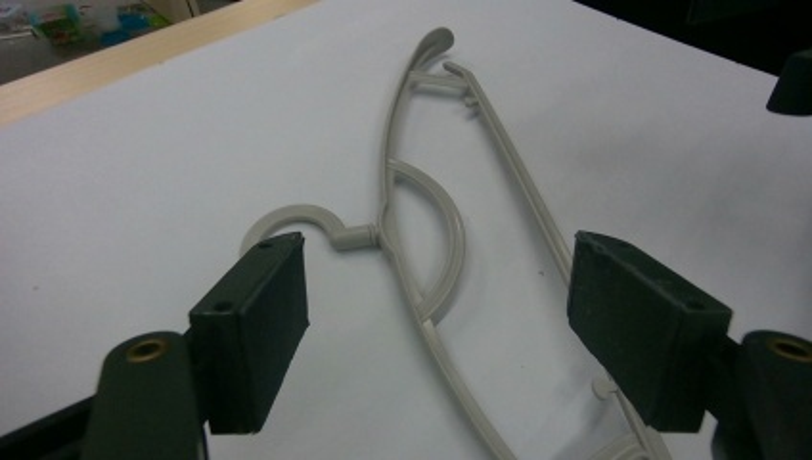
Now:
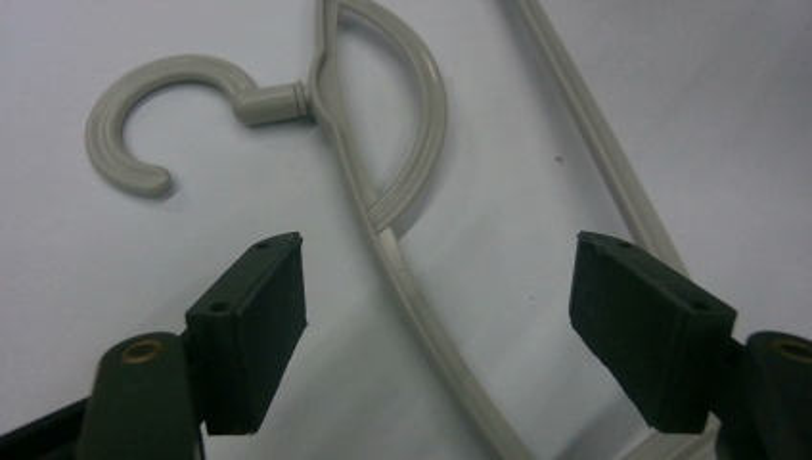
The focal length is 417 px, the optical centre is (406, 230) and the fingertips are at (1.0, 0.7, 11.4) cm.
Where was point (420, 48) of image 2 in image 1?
[445, 196]
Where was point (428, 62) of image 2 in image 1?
[450, 204]
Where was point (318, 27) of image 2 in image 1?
[382, 187]
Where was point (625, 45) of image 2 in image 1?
[588, 191]
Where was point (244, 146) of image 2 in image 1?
[335, 264]
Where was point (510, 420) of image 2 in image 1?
[506, 440]
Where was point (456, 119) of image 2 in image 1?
[472, 248]
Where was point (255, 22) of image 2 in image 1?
[341, 181]
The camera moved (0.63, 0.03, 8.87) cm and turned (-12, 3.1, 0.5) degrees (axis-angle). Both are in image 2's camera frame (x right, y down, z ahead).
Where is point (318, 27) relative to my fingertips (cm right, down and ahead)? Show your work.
Match in image 1: (382, 187)
Lens distortion: small
With the camera's turn undone = (382, 187) rotated by (12, -3.1, -0.5) degrees = (357, 95)
Disparity in y = 95 − 27 = 68 px
Pixels from centre = 95 − 230 = -135 px
Depth = (focal length × move down − pixels from centre × move ahead) ÷ disparity = (417 × 0.03 − (-135) × 8.87) ÷ 68 = (12.51 − (-1197.45)) ÷ 68 = 1209.96 ÷ 68 = 17.8 cm
Right of the camera = (x − centre x) × depth ÷ focal length = (318 − 406) × 17.8 ÷ 417 = -3.8 cm
Down from the camera = (y − centre y) × depth ÷ focal length = (27 − 230) × 17.8 ÷ 417 = -8.7 cm
From the fingertips = (right, down, depth) − fingertips = (-3.8, -8.7, 17.8) − (1.0, 0.7, 11.4) = (-4.8, -9.4, 6.4) cm
Between the fingers? no
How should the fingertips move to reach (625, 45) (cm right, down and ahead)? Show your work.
Match in image 1: (588, 191)
Lens distortion: small
With the camera's turn undone = (588, 191) rotated by (12, -3.1, -0.5) degrees = (568, 100)
Disparity in x = 568 − 625 = -57 px
Pixels from centre = 568 − 406 = 162 px
Depth = (focal length × move right − pixels from centre × move ahead) ÷ disparity = (417 × 0.63 − 162 × 8.87) ÷ (-57) = (262.71 − 1436.94) ÷ (-57) = -1174.23 ÷ (-57) = 20.6 cm
Right of the camera ≈ 10.9 cm
Down from the camera ≈ -9.3 cm
From the fingertips = (right, down, depth) − fingertips = (10.9, -9.3, 20.6) − (1.0, 0.7, 11.4) = (9.9, -10.0, 9.2) cm
Between the fingers? no
